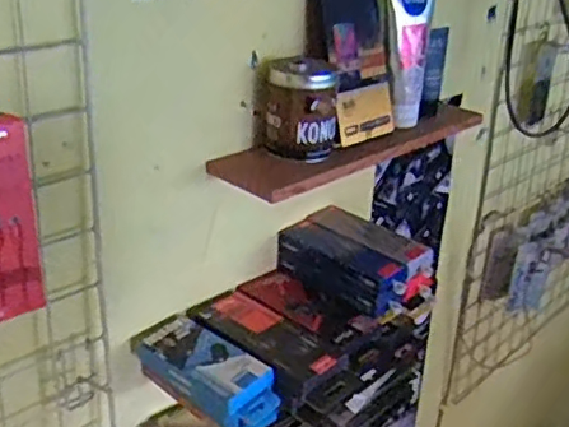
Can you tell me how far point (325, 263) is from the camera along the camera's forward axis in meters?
0.854

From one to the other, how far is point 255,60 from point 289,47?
0.150 ft

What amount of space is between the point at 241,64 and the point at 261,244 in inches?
9.17

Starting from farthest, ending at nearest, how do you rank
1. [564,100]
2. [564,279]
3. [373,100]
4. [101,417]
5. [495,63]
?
[564,279]
[564,100]
[495,63]
[373,100]
[101,417]

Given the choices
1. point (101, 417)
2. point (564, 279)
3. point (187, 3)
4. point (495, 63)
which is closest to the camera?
point (187, 3)

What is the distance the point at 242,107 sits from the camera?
0.777 m

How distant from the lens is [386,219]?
3.454 feet

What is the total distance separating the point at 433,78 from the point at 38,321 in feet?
1.834

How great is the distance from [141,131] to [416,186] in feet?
1.774

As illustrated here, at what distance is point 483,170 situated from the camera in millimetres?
1269

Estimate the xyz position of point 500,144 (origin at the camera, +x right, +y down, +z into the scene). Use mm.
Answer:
(368, -117, 1255)

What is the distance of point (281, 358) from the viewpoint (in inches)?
29.09

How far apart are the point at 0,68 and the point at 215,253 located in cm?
33.3

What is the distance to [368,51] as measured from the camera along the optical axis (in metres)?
0.842

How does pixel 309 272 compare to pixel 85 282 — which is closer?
pixel 85 282

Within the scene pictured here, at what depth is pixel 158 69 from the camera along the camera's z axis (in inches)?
27.11

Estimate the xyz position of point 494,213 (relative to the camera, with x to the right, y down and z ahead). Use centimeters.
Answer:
(37.8, 0.0, 133.3)

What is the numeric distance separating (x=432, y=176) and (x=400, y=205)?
87 mm

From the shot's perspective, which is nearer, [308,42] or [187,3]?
[187,3]

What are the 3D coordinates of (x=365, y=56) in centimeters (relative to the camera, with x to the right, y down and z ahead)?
(9.4, -18.1, 84.1)

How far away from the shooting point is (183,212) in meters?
0.771

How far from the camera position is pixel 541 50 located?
123.5 cm

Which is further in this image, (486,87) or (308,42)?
(486,87)
